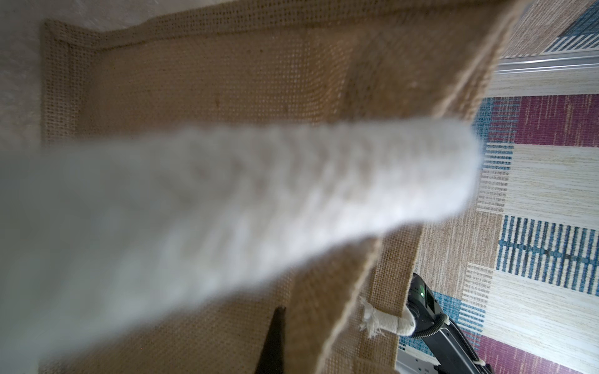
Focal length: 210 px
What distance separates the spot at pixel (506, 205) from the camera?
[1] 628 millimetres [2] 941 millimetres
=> 1
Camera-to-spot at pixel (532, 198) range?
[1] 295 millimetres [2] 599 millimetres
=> 2
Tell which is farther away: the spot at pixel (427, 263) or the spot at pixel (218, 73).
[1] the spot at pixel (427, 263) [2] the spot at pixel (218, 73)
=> 1
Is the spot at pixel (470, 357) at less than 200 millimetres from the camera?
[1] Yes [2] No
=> 2
